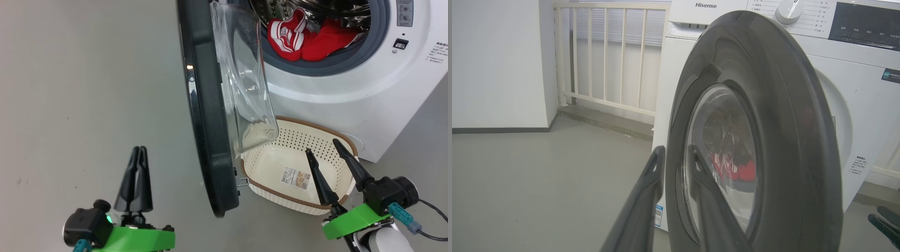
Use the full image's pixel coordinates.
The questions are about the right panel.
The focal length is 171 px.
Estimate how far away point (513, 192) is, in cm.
81.0
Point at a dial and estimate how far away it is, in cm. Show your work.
Pixel: (789, 10)
Opposite edges: (776, 12), (802, 12)
Apparent span = 802 - 776 = 26 px
Actual span ≈ 5.6 cm
Depth = focal length * actual span / apparent span = 171 * 5.6 / 26 = 36.8 cm
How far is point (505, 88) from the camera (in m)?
1.282
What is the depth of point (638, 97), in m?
1.514
